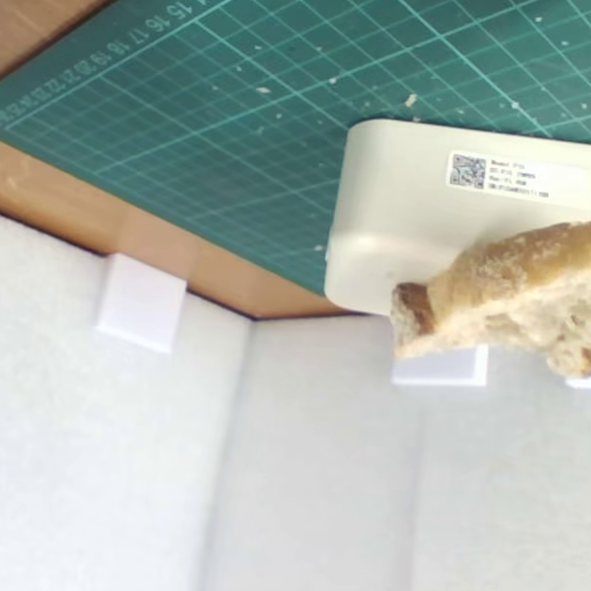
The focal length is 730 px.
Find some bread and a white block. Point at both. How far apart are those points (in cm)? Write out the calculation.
Bread: at (547, 292), depth ≈ 25.7 cm
White block: at (142, 292), depth ≈ 61.8 cm
Difference across the image ≈ 19.2 cm
Depth difference = 61.8 - 25.7 = 36.1 cm
Distance = √(difference across the image² + depth difference²) = √(19.2² + 36.1²) = 40.9 cm
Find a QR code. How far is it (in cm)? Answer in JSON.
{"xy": [467, 168], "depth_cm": 31.1}
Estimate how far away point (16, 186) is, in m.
0.52
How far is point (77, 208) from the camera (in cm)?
52.7
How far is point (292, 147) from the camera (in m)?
0.37
